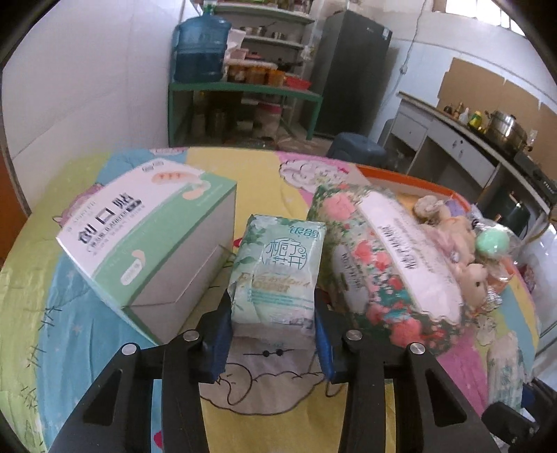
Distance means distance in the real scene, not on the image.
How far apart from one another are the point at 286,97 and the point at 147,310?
2.351m

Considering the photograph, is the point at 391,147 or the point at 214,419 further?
the point at 391,147

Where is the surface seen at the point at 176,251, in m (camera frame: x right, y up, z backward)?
(-0.041, -0.006, -0.083)

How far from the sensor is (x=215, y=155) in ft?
0.899

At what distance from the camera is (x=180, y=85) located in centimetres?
79.2

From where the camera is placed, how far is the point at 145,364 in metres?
0.060

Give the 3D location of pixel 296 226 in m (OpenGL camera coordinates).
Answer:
(0.013, 0.007, -0.127)

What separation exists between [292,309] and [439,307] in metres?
0.084

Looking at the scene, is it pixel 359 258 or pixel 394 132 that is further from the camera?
pixel 394 132

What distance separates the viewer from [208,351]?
7.0 centimetres

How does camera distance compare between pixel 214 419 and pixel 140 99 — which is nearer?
pixel 214 419

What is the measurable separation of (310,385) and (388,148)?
165.9cm

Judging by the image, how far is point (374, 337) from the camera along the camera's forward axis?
0.098 meters

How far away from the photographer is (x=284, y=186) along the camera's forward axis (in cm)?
24.7

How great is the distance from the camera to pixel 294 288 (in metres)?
0.102

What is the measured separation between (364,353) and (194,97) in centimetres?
198.6

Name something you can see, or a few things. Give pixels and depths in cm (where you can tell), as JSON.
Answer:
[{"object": "floral wipes pack", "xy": [383, 262], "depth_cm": 11.0}, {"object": "water jug", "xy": [201, 48]}, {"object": "white-and-green box", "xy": [146, 236], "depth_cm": 7.8}, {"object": "small green tissue pack", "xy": [278, 275], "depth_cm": 10.6}]

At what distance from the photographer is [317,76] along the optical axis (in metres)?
1.745
